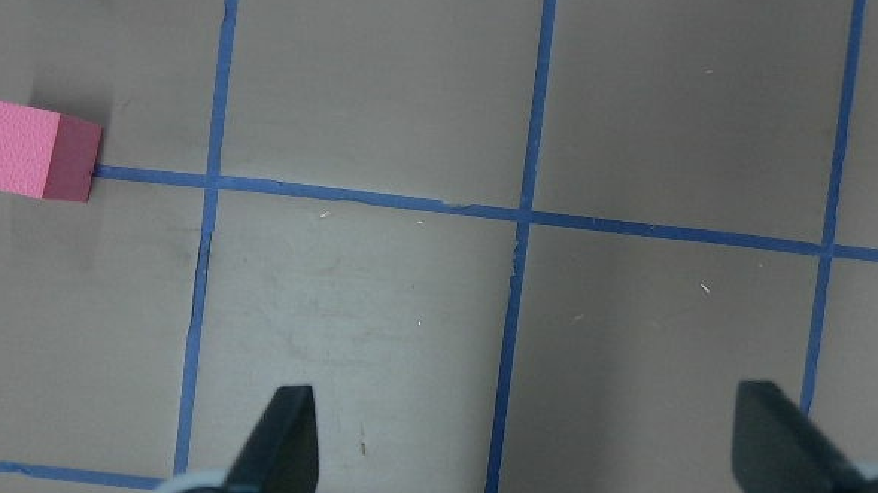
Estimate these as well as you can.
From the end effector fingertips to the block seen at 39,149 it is 44 cm.
